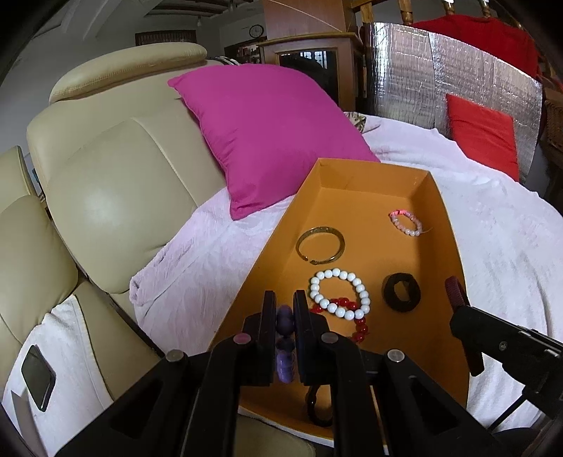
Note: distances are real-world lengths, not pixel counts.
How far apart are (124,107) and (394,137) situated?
74.8 centimetres

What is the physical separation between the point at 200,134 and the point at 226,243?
0.800 ft

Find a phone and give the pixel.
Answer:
(38, 376)

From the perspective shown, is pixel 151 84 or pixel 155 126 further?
pixel 151 84

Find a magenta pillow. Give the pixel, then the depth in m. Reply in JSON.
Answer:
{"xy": [267, 130], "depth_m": 0.340}

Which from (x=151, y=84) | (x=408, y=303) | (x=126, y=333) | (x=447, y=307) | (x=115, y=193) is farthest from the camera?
(x=151, y=84)

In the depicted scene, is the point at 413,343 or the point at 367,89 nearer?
the point at 413,343

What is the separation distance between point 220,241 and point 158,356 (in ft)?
0.655

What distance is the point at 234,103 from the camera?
1.085 ft

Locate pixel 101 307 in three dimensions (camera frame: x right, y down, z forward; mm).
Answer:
(-331, 122, 282)

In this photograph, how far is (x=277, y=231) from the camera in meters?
0.236

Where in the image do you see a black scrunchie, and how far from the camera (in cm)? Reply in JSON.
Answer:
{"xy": [401, 292], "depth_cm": 20.9}

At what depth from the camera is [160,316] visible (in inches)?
10.23

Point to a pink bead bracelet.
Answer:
(406,223)

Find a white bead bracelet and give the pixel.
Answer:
(340,294)

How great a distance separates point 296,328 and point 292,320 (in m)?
0.021

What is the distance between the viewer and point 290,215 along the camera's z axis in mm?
265

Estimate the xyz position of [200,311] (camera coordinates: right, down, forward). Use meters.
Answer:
(-0.103, 0.089, 0.251)

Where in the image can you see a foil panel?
(440, 74)

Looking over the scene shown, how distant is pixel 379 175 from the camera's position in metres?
0.334

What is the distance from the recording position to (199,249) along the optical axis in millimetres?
319

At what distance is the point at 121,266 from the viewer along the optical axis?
28.9cm

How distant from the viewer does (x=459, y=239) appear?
255mm
